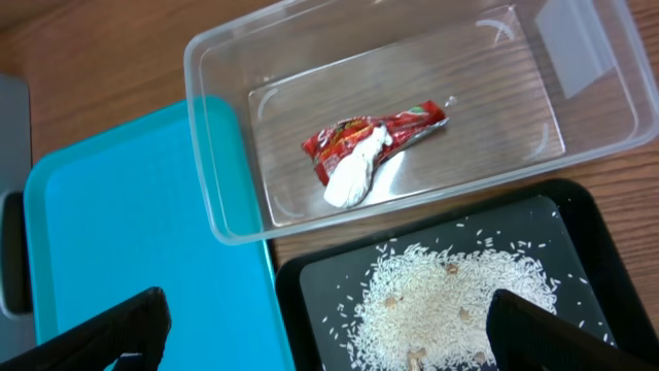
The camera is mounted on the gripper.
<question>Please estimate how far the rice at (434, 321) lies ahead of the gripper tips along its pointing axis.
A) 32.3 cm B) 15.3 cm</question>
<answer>B</answer>
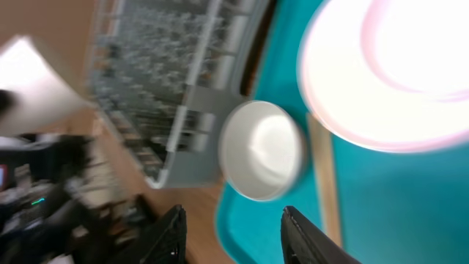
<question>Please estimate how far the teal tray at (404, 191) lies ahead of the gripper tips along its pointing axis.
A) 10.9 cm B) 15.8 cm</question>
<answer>A</answer>
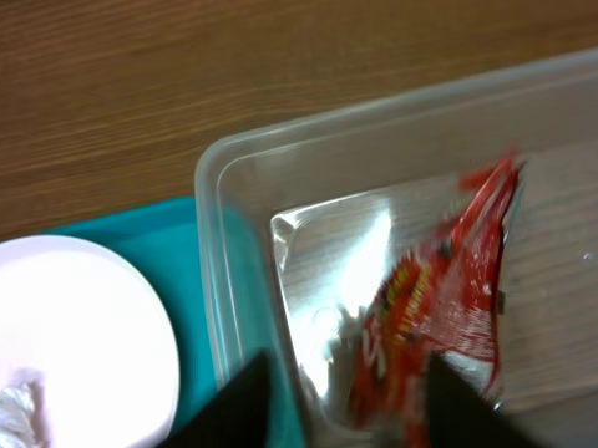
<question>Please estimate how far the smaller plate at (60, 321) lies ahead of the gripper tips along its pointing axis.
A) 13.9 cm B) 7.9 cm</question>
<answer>A</answer>
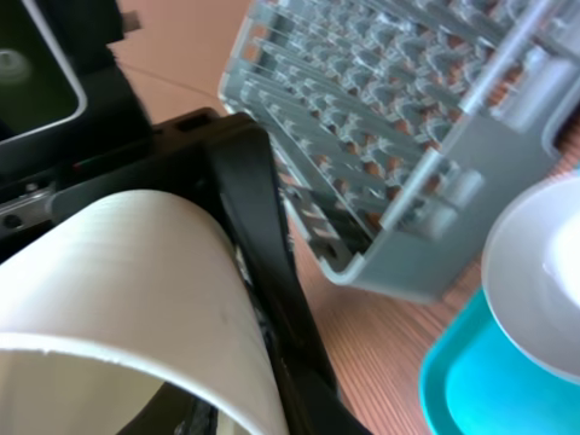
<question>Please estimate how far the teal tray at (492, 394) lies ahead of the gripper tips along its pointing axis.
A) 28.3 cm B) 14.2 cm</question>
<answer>B</answer>
